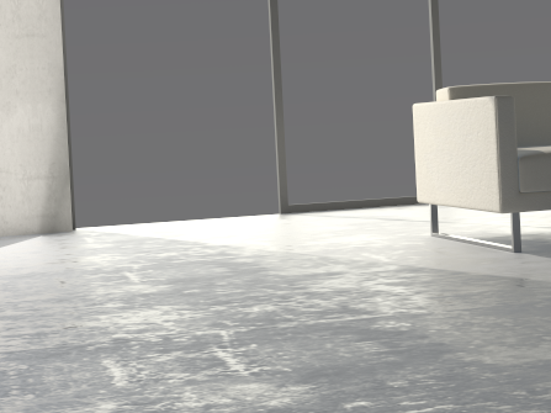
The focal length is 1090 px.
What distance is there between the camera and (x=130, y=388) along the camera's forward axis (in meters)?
2.23

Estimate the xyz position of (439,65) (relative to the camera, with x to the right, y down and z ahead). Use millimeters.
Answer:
(1009, -868, 6761)

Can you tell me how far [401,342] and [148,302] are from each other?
103 centimetres

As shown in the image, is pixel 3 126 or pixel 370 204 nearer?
pixel 3 126

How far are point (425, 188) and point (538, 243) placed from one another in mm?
577

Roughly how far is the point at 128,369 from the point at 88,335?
17.9 inches

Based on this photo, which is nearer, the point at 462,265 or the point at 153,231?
the point at 462,265

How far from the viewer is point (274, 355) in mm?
2492

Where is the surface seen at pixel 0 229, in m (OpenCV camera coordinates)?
(-1.51, 0.13, 5.95)

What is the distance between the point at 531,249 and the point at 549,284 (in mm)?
892

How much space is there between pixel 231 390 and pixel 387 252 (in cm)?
227

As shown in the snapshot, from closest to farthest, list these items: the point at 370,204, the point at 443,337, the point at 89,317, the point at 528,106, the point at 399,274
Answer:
1. the point at 443,337
2. the point at 89,317
3. the point at 399,274
4. the point at 528,106
5. the point at 370,204

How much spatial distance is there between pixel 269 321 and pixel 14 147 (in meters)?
3.39

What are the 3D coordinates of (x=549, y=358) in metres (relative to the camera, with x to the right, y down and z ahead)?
(0.57, 0.32, 2.35)

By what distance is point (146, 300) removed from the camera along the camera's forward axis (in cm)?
340

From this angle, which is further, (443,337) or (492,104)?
(492,104)

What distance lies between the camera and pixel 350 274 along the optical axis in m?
3.78

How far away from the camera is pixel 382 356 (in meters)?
2.43

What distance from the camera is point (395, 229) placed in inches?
207

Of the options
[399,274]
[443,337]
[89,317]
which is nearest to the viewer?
[443,337]

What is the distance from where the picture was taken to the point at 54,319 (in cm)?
311

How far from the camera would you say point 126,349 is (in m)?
2.64

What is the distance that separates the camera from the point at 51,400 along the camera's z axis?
7.09 feet
